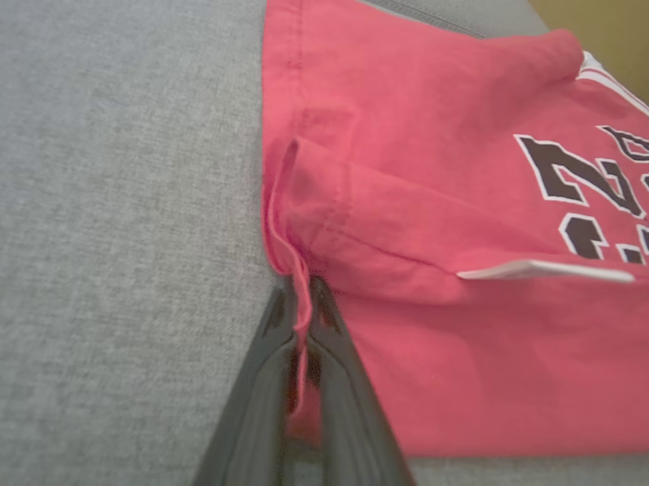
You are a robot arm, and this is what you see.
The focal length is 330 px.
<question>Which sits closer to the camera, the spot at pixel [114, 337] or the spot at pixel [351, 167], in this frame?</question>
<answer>the spot at pixel [114, 337]</answer>
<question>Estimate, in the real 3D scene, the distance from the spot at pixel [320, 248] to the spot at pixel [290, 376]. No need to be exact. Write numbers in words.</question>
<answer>four centimetres</answer>
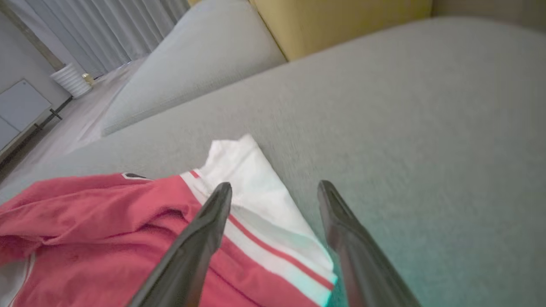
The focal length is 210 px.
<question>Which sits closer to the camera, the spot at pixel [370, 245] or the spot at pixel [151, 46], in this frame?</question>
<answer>the spot at pixel [370, 245]</answer>
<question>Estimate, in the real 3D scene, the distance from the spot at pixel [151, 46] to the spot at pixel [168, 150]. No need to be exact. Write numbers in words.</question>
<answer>three hundred eighty-seven centimetres</answer>
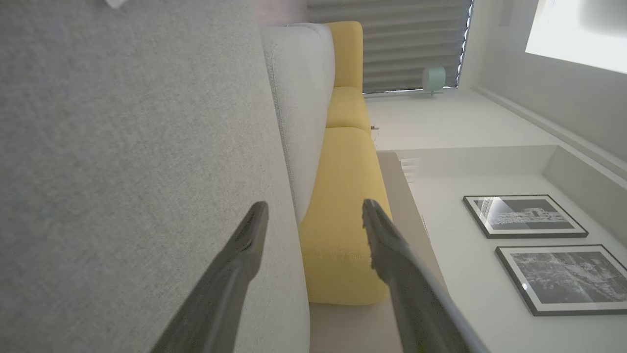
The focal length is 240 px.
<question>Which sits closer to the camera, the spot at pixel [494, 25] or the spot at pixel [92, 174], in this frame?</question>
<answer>the spot at pixel [92, 174]</answer>
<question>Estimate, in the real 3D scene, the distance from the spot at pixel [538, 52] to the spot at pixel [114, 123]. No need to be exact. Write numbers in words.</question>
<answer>three hundred forty-three centimetres</answer>
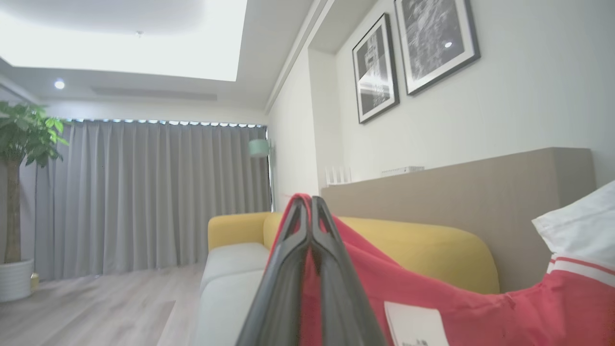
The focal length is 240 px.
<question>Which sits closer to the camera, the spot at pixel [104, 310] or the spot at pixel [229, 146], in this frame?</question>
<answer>the spot at pixel [104, 310]</answer>
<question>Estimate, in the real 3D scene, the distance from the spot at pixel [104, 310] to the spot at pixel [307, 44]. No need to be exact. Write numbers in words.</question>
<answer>two hundred eighty-six centimetres</answer>
